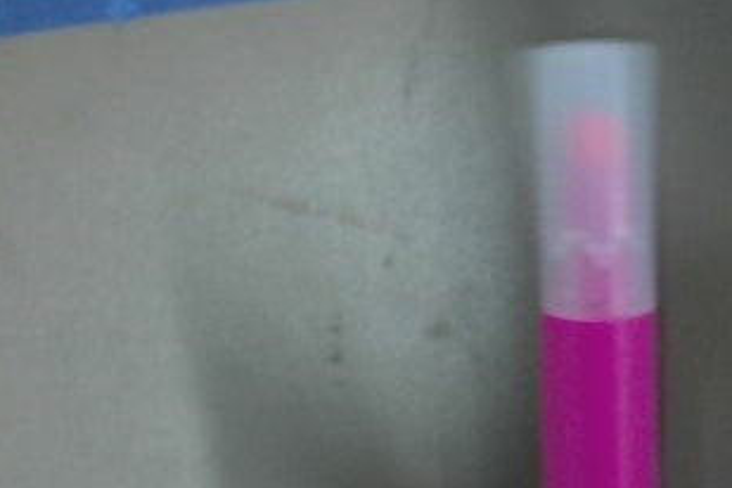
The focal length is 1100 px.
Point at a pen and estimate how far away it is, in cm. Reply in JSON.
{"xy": [591, 88], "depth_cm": 14.7}
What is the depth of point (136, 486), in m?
0.161
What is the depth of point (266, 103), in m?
0.155
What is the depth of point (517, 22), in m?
0.152
